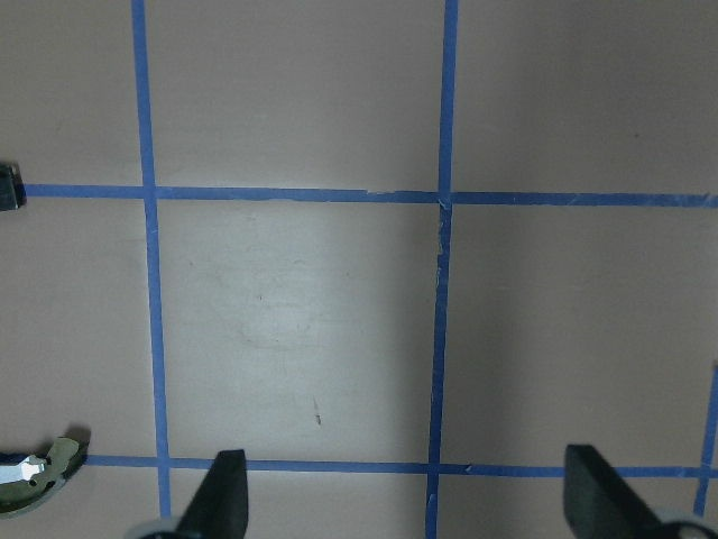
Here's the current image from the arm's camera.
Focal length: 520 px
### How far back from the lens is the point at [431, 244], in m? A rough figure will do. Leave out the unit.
0.43

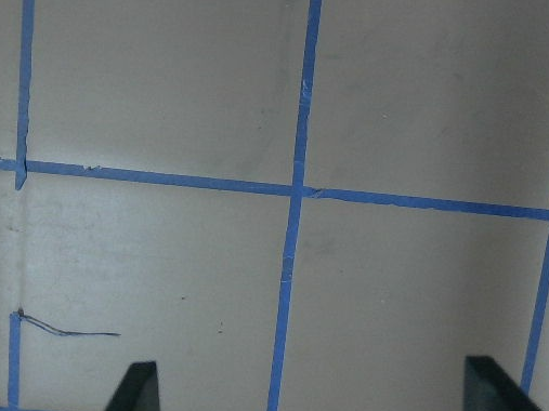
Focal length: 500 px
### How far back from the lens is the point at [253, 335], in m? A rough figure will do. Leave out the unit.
0.48

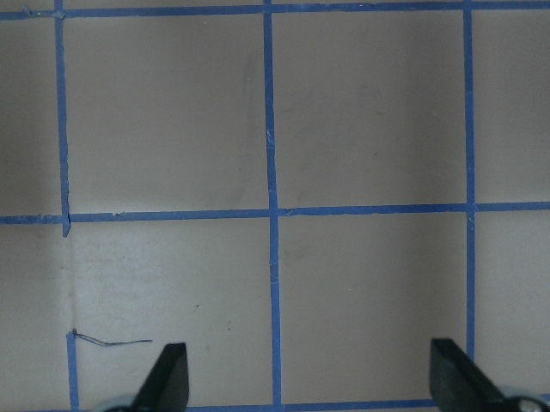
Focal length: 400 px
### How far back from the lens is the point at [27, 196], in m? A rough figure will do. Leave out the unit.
0.47

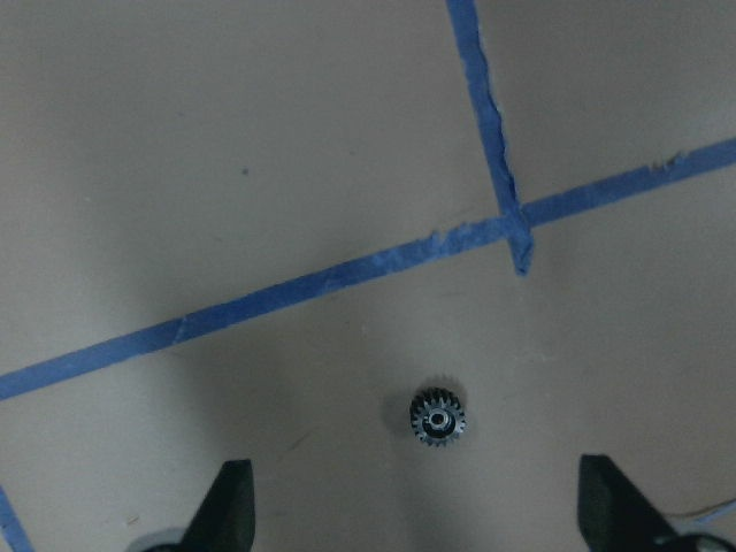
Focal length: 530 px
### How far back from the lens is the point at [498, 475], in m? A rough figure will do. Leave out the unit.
0.23

